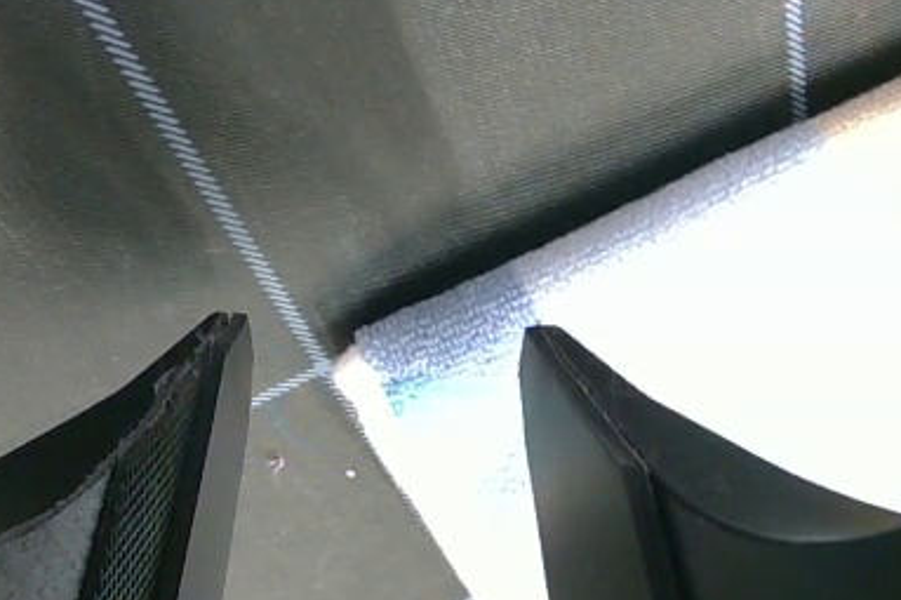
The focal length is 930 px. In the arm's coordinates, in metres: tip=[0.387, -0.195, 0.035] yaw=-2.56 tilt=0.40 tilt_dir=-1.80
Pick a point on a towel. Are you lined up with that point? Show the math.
Towel: at (897, 295)
Going straight down, the gripper lands at: (349, 253)
Gap right in the picture: about 0.122 m
Gap up in the picture: about -0.030 m
Picture right, in the arm's axes = (cos(yaw), sin(yaw)) = (cos(-2.56), sin(-2.56)) = (-0.836, -0.549)
Picture up, in the arm's axes = (-sin(yaw), cos(yaw)) = (0.549, -0.836)
Move = gap right * picture right + gap up * picture up = 0.122 * (-0.836, -0.549) + (-0.030) * (0.549, -0.836) = (-0.118, -0.042) m
New position = tip + move = (0.387, -0.195) + (-0.118, -0.042) = (0.269, -0.237) m
Length of the move = sqrt((-0.118)^2 + (-0.042)^2) = 0.125 m
Lined up (within 0.02 m)? 0.125 >= 0.02, so no
